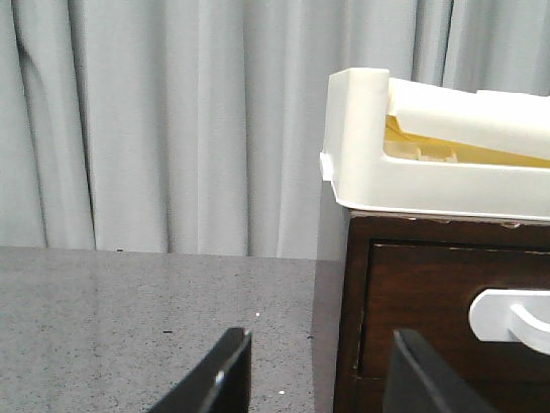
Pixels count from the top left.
the white bar handle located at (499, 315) side-to-side offset from the jaws: right: 10 centimetres
the drawer located at (422, 288) separation from fingertips: 16 centimetres
depth at the white bar handle: 27 centimetres
